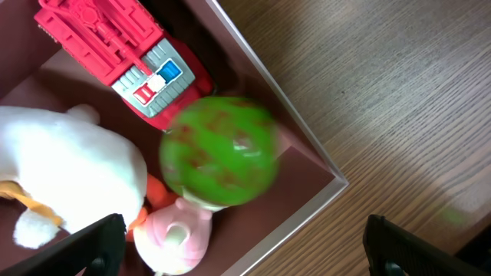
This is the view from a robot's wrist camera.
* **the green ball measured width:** 70 mm
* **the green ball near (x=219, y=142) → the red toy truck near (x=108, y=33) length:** 80 mm
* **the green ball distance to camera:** 135 mm
